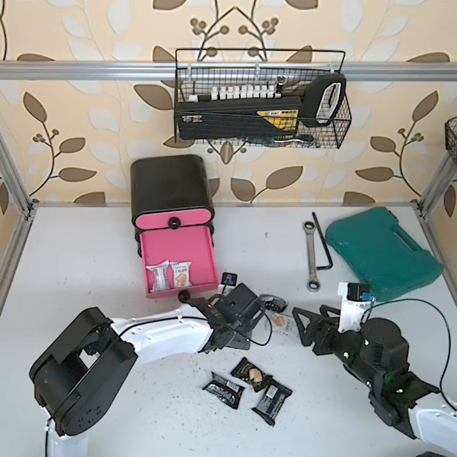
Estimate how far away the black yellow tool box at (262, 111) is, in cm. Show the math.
Edge pixels: (259, 84), (266, 138)
True size ≈ 10.9 cm
Size in pixels = √((266 − 259)² + (138 − 84)²) = 54 px
Focal length ≈ 420 px
Depth = focal length × true size ÷ size in pixels = 420 × 10.9 ÷ 54 = 84.8 cm
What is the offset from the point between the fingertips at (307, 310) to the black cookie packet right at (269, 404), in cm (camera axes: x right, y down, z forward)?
-7.6, 19.2, 0.2
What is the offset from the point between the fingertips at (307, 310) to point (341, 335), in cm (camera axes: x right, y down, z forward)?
3.7, 2.9, -9.9
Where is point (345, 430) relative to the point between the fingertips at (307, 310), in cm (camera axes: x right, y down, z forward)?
7.5, 23.9, -1.0
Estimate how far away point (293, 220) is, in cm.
120.2
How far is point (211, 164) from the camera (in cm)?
114.7
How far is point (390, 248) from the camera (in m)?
1.085
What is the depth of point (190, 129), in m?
0.864
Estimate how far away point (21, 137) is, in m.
1.098
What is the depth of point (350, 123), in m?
0.848
